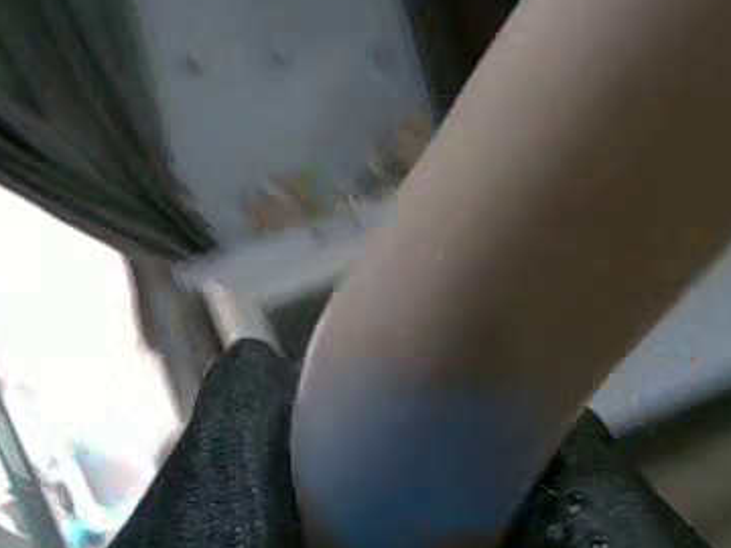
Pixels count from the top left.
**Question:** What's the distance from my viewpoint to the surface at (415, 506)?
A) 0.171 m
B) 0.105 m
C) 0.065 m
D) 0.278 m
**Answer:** C) 0.065 m

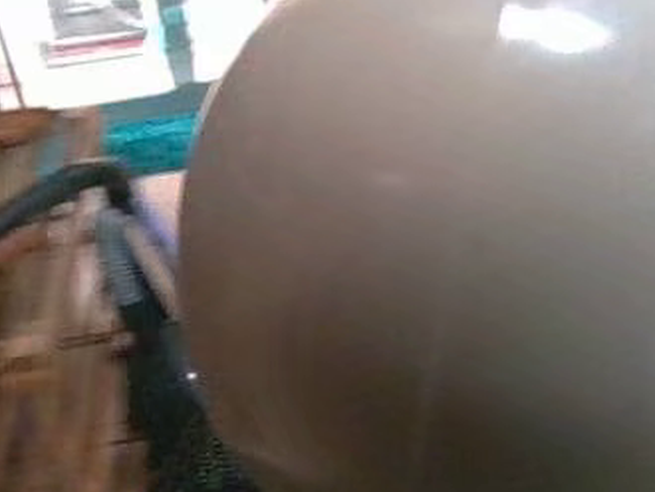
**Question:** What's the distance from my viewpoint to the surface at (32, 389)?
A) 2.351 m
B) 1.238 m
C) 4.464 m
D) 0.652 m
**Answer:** D) 0.652 m

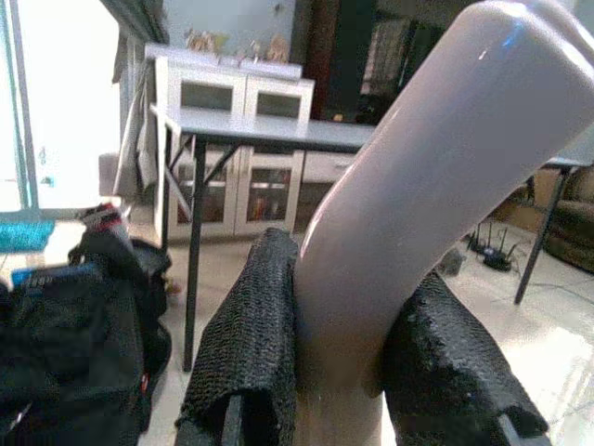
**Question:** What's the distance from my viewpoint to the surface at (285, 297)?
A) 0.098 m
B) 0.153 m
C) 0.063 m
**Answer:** C) 0.063 m

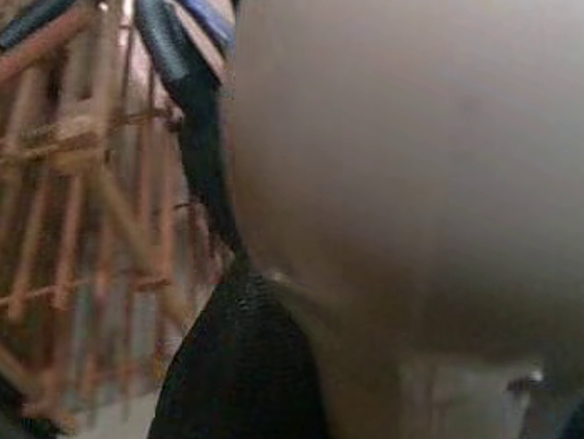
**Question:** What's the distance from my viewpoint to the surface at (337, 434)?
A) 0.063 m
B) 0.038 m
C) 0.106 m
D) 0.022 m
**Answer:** A) 0.063 m

